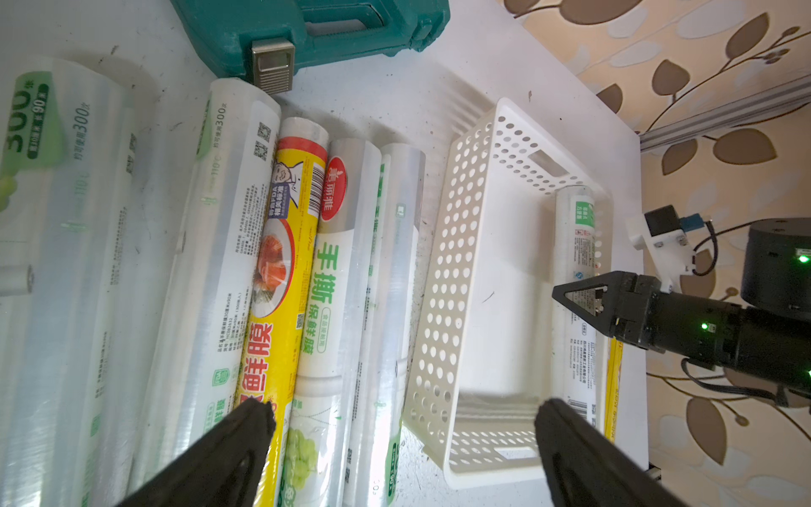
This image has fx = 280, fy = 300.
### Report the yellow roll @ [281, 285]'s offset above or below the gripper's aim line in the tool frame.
Shift 0.026m down.

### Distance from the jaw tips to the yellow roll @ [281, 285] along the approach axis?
Approximately 0.112m.

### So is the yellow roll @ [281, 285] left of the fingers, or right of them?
From what I can see, left.

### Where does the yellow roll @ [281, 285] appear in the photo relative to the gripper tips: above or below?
In the photo, the yellow roll @ [281, 285] is above the gripper tips.

